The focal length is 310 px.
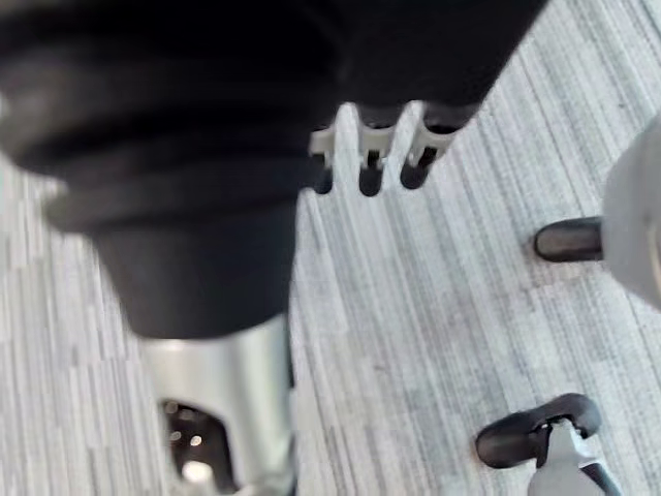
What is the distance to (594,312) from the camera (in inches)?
19.24

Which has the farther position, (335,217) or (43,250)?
(43,250)

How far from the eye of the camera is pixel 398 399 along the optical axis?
562mm

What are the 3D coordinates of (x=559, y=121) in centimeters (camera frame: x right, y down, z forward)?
(40.9, -23.7, 53.6)

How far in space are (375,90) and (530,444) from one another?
0.617 metres

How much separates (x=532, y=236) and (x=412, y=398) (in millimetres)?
347

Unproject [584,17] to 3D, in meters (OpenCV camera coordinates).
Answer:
(0.469, -0.432, 0.543)

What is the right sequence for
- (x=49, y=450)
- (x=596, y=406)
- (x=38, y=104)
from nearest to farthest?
(x=38, y=104)
(x=596, y=406)
(x=49, y=450)

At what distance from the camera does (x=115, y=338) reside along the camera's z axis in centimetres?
69.1

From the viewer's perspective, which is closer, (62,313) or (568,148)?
(568,148)

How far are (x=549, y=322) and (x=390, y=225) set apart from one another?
30.6 cm

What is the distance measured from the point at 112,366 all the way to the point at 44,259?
0.389m

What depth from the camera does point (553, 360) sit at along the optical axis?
1.633 ft

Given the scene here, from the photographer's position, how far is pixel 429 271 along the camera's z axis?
56.9 cm

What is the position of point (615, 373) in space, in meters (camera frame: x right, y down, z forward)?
(0.448, 0.176, 0.470)

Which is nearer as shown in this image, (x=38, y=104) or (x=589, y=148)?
(x=38, y=104)

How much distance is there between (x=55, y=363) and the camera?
2.499ft

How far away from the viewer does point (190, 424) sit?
61 mm

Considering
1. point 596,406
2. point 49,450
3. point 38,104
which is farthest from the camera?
point 49,450

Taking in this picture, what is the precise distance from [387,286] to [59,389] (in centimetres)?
81.8

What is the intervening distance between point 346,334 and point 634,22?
2.452 ft

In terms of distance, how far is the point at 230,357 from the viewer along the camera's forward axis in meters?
0.065

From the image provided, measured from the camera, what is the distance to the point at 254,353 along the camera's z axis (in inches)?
2.46
